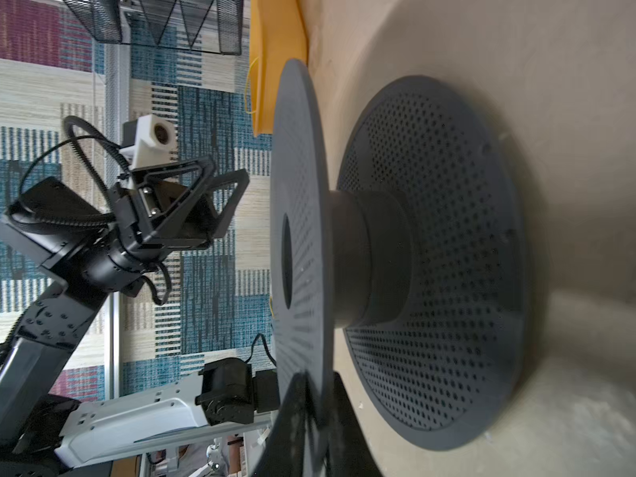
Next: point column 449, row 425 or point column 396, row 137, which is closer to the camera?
Point column 449, row 425
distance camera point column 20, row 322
28.9cm
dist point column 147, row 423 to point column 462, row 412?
44.7cm
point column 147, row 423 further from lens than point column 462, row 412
Yes
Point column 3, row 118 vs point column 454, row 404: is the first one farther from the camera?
Yes
